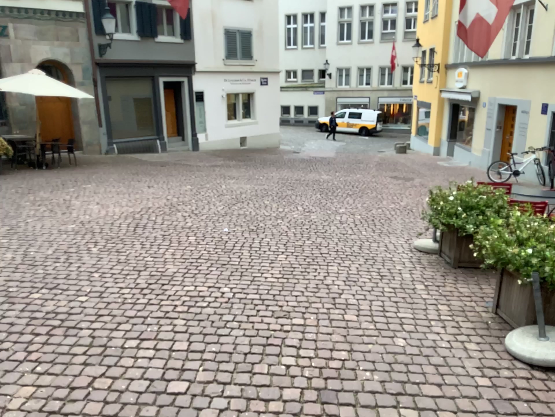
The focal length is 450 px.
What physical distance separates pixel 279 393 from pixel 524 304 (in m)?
1.96

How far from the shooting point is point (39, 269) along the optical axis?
410 centimetres

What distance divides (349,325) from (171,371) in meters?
1.32

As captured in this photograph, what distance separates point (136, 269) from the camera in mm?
4230

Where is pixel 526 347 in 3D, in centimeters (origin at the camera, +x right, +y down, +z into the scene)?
(160, 87, 285)

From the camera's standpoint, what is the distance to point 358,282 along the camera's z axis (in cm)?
415

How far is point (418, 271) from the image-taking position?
4.52 m

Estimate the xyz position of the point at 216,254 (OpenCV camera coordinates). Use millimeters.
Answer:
(-597, 483, 4820)

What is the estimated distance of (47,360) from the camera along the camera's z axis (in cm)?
266

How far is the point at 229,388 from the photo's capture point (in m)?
2.46

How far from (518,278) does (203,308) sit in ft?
7.54

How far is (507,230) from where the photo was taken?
3.27 m

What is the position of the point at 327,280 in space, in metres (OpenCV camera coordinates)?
(0.50, 0.66, 4.18)

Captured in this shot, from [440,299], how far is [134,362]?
250cm

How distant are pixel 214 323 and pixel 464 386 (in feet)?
5.40

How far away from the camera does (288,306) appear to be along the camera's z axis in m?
3.57

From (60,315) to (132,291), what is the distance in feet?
2.00

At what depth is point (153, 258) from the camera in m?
4.57
